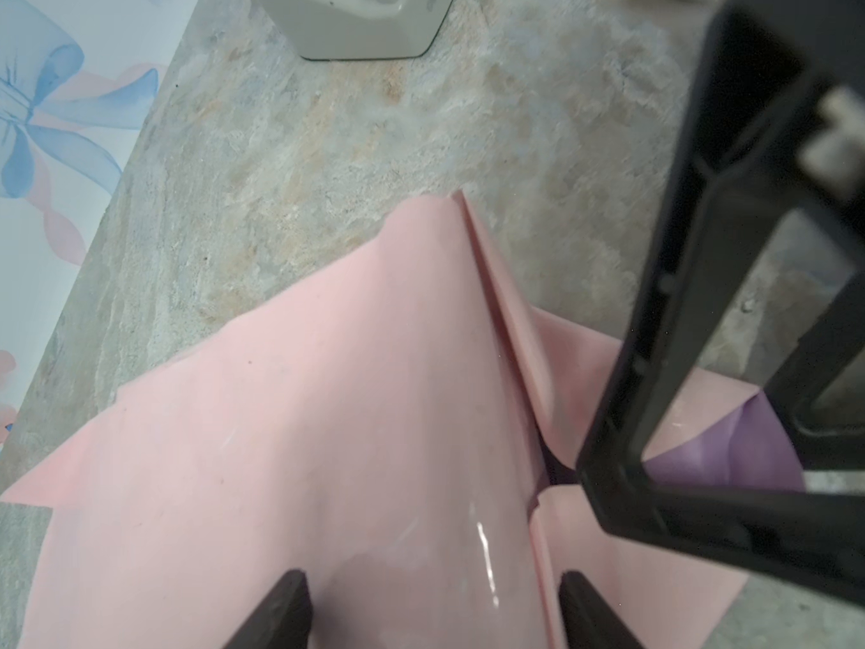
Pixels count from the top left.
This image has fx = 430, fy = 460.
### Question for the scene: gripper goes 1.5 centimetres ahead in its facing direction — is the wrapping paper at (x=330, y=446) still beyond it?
Yes

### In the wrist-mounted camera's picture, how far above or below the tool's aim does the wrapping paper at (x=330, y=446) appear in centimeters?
1.5 centimetres up

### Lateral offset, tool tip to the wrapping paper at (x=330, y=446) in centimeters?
2.9 centimetres left

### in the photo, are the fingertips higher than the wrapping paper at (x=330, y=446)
No

